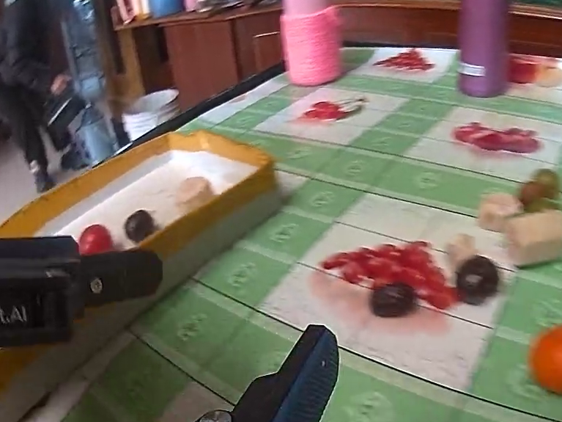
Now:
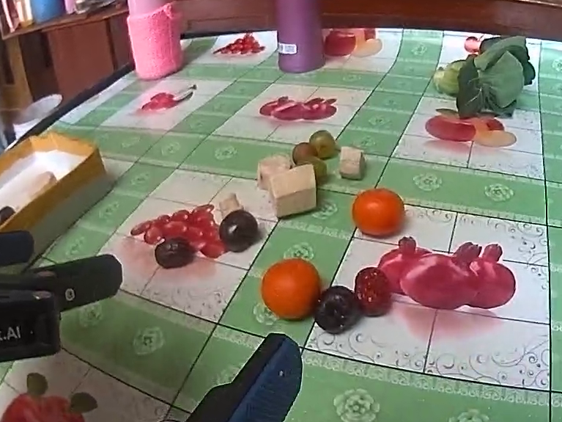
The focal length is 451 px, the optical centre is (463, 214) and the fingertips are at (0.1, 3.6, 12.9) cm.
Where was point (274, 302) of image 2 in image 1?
[549, 374]
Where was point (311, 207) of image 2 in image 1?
[553, 257]
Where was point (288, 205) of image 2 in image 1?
[533, 254]
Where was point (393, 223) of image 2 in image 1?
out of view
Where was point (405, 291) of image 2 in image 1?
out of view
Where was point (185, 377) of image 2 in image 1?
out of view
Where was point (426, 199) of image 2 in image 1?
out of view
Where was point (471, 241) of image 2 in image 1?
out of view
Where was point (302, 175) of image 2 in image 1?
[553, 223]
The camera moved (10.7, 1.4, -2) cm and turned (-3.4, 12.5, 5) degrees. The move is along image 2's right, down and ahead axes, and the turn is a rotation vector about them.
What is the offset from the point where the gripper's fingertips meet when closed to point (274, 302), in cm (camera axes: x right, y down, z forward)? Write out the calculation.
In image 1: (549, 374)
Lens distortion: too large to triangulate
Estimated depth ≈ 22.8 cm
Right of the camera ≈ -10.4 cm
Down from the camera ≈ 4.8 cm
From the fingertips = (right, down, depth) − fingertips = (-10.4, 4.8, 22.8) − (0.1, 3.6, 12.9) = (-10.5, 1.2, 9.9) cm
Between the fingers? no
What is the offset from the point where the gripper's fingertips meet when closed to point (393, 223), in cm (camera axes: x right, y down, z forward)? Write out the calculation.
In image 1: out of view, so can't triangulate
Estimated depth ≈ 29.6 cm
Right of the camera = (x − centre x) × depth ÷ focal length = (393 − 463) × 29.6 ÷ 451 = -4.6 cm
Down from the camera = (y − centre y) × depth ÷ focal length = (223 − 214) × 29.6 ÷ 451 = 0.6 cm
From the fingertips = (right, down, depth) − fingertips = (-4.6, 0.6, 29.6) − (0.1, 3.6, 12.9) = (-4.7, -3.0, 16.7) cm
Between the fingers? no
